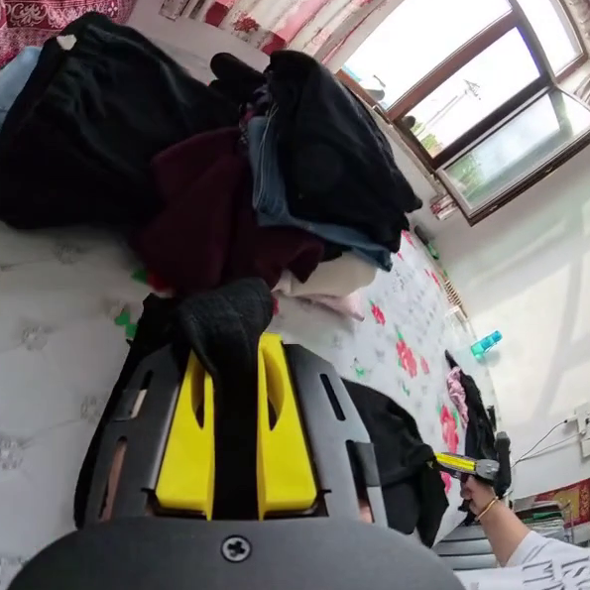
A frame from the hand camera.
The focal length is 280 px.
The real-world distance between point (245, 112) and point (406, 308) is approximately 93.1 centimetres.
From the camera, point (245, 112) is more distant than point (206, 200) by 15.8 centimetres.
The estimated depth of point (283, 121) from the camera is 41.4 centimetres.
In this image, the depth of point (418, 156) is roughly 198.2 centimetres.
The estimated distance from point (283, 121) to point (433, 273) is 190.0 centimetres.
